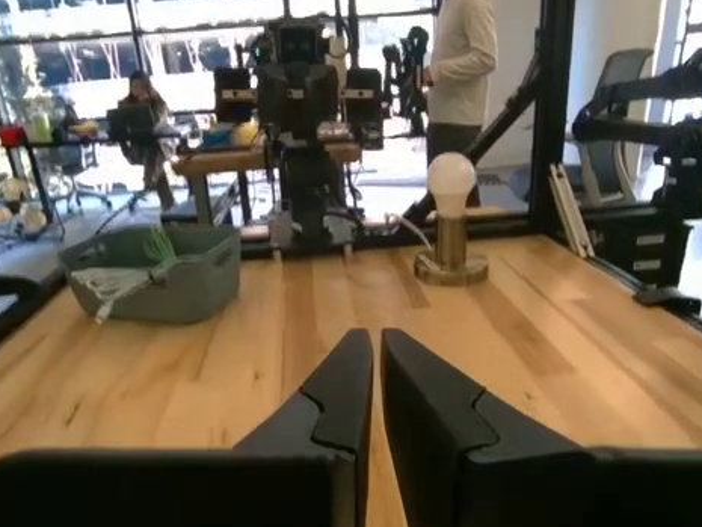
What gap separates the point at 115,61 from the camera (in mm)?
3947

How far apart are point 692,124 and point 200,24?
13.149ft

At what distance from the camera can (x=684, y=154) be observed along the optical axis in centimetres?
76.0

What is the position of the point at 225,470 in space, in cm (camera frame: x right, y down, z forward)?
(-0.9, 1.5, 3.5)

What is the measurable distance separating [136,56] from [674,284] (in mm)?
4269

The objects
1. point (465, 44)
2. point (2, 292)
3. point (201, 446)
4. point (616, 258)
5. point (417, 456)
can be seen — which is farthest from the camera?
point (465, 44)

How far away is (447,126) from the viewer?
212.0 centimetres

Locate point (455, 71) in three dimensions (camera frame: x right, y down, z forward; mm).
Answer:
(423, -783, 2017)

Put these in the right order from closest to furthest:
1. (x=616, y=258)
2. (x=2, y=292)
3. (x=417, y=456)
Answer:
(x=417, y=456) → (x=2, y=292) → (x=616, y=258)

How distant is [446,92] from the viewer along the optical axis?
2.071m

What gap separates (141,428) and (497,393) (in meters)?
0.287

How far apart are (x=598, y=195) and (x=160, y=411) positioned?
228.5 cm

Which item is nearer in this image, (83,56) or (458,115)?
(458,115)

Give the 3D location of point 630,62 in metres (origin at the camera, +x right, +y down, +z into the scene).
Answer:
(1.270, -0.915, 2.268)

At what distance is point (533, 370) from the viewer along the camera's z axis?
42.6 cm

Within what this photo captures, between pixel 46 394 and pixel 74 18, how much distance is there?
4.464m

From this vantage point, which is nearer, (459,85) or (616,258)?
(616,258)

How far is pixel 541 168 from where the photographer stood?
73.4 cm

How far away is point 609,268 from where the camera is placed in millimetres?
628

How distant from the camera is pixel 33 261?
333.3cm

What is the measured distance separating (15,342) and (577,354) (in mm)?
586

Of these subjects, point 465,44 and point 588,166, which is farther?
point 588,166

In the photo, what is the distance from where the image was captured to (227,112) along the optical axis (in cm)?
55.8
